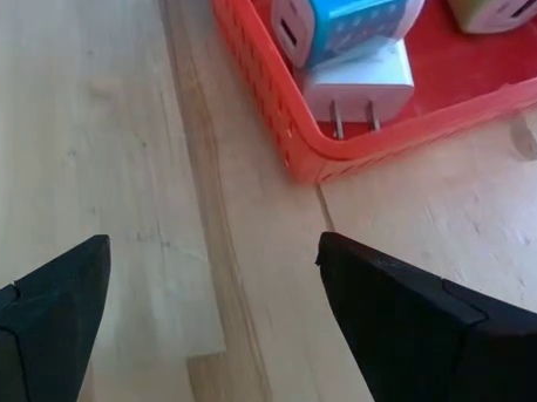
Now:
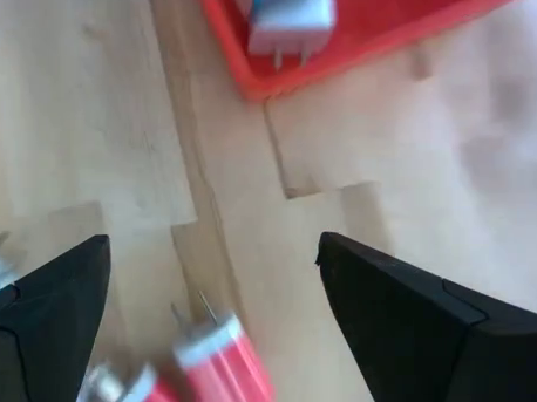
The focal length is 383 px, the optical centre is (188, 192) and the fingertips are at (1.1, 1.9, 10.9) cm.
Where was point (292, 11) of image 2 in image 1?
[360, 61]
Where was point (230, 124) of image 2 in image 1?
[272, 213]
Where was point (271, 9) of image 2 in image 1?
[332, 62]
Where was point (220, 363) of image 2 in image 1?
out of view
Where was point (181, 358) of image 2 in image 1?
out of view
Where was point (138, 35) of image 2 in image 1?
[155, 98]
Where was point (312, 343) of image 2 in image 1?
out of view
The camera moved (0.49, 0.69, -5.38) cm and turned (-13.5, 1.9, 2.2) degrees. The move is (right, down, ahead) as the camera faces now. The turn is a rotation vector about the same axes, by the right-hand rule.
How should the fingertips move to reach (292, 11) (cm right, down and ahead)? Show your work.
Same point in image 1: (360, 61)
Lens distortion: small
Corrected for the turn = (360, 61) rotated by (13.5, -1.9, -2.2) degrees = (357, -55)
Parallax in y = -55 - 11 = -66 px
Pixels from centre = -55 - 192 = -247 px
Depth = (focal length × move down - pixels from centre × move ahead) / parallax = (383 × 0.69 - (-247) × (-5.38)) / (-66) = (264.27 - 1328.86) / (-66) = -1064.59 / (-66) = 16.1 cm
Right of the camera = (x - centre x) × depth / focal length = (292 - 188) × 16.1 / 383 = 4.4 cm
Down from the camera = (y - centre y) × depth / focal length = (11 - 192) × 16.1 / 383 = -7.6 cm
From the fingertips = (right, down, depth) - fingertips = (4.4, -7.6, 16.1) - (1.1, 1.9, 10.9) = (3.3, -9.5, 5.2) cm
Would closing now pinch that exact spot? no
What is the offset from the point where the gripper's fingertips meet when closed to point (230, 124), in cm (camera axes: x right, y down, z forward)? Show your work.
Same point in image 1: (272, 213)
Lens distortion: small
Corrected for the turn = (272, 213) rotated by (13.5, -1.9, -2.2) degrees = (259, 119)
Parallax in x = 259 - 230 = 29 px
Pixels from centre = 259 - 188 = 71 px
Depth = (focal length × move right - pixels from centre × move ahead) / parallax = (383 × 0.49 - 71 × (-5.38)) / 29 = (187.67 - (-381.98)) / 29 = 569.65 / 29 = 19.6 cm
Right of the camera = (x - centre x) × depth / focal length = (230 - 188) × 19.6 / 383 = 2.1 cm
Down from the camera = (y - centre y) × depth / focal length = (124 - 192) × 19.6 / 383 = -3.5 cm
From the fingertips = (right, down, depth) - fingertips = (2.1, -3.5, 19.6) - (1.1, 1.9, 10.9) = (1.0, -5.4, 8.7) cm
Would closing now pinch that exact spot? no
